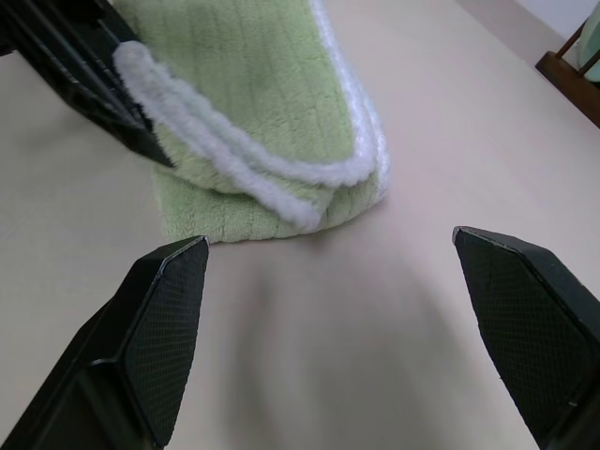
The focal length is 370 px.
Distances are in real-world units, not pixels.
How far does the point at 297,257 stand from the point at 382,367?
58mm

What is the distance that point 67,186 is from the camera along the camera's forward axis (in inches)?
6.19

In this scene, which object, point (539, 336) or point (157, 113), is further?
point (157, 113)

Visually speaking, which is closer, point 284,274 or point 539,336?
point 539,336

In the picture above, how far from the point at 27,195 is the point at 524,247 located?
17.6cm

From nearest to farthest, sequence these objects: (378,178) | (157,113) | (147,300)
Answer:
(147,300) < (157,113) < (378,178)

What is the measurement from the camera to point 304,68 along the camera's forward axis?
0.170 m

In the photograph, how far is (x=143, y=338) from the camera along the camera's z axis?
2.46 inches

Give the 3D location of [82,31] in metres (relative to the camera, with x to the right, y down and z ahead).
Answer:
(-0.071, -0.065, 0.123)

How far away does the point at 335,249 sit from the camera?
0.577 ft

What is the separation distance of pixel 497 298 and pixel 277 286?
0.092 meters

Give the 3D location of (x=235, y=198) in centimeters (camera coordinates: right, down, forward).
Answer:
(-2.5, -1.1, 15.4)

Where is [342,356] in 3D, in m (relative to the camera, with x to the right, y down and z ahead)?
(0.019, 0.052, 0.146)

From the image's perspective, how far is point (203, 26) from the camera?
6.20 inches

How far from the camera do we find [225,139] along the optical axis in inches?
5.37

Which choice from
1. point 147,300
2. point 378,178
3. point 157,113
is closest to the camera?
point 147,300

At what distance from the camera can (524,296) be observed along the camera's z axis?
2.79 inches

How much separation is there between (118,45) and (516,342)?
147mm

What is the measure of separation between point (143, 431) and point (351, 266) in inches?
4.79

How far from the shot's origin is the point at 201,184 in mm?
142

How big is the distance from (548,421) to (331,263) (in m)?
0.110

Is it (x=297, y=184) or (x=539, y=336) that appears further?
(x=297, y=184)

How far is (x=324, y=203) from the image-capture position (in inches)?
5.81
